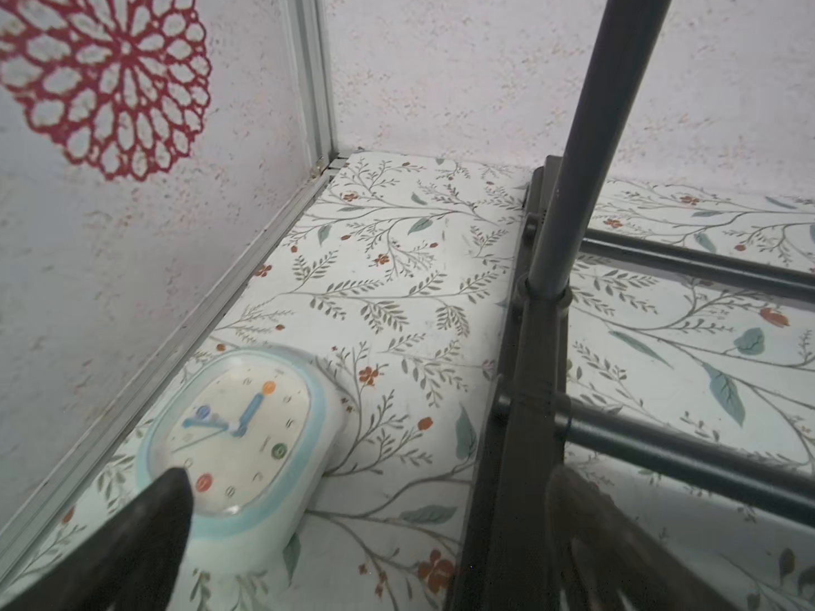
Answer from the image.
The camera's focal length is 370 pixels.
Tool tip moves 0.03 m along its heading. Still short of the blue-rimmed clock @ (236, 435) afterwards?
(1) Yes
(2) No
1
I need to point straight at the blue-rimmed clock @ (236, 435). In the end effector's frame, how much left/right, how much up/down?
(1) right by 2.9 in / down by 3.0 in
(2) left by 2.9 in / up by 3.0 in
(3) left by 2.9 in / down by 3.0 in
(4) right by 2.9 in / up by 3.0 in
3
